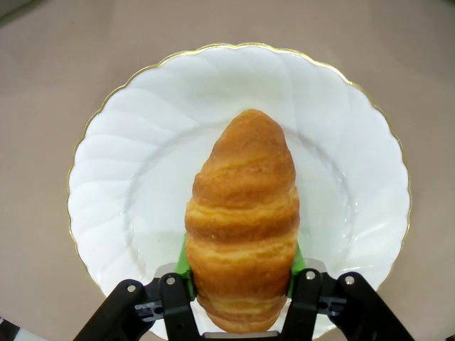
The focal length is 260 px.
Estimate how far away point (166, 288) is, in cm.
9.8
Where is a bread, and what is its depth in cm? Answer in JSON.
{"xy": [242, 206], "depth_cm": 10.5}
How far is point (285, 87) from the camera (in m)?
0.12
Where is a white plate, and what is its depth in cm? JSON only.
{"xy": [129, 142], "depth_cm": 13.1}
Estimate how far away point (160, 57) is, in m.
0.13
